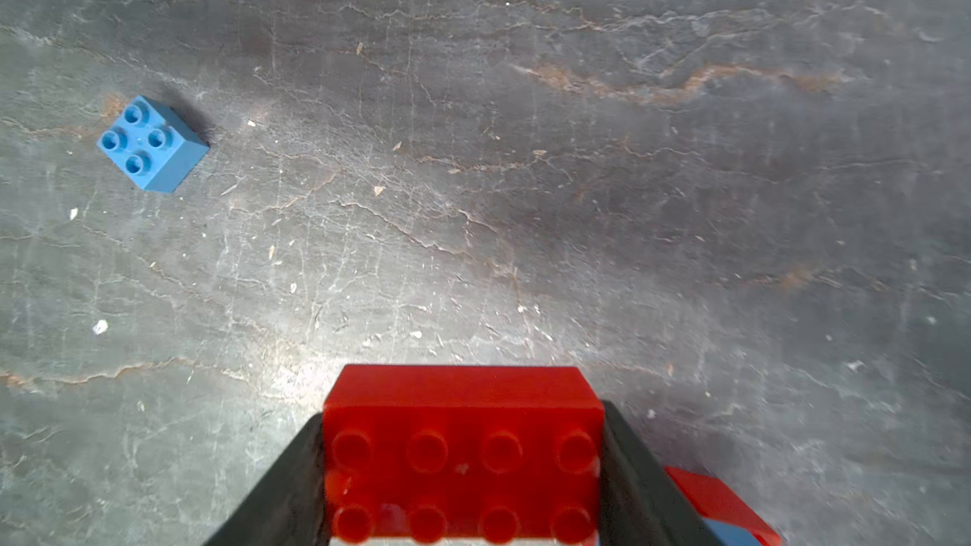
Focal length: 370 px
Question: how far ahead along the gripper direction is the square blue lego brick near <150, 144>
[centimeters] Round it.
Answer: The square blue lego brick near <150, 144>: 12cm.

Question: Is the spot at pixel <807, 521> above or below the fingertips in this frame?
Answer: The spot at pixel <807, 521> appears below the fingertips in the frame.

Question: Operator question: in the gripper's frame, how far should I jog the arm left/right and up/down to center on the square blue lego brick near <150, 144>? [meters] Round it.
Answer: The gripper should go 0.15m left and 0.04m up.

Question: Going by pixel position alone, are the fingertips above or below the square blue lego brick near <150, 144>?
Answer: The fingertips appear below the square blue lego brick near <150, 144> in the photo.

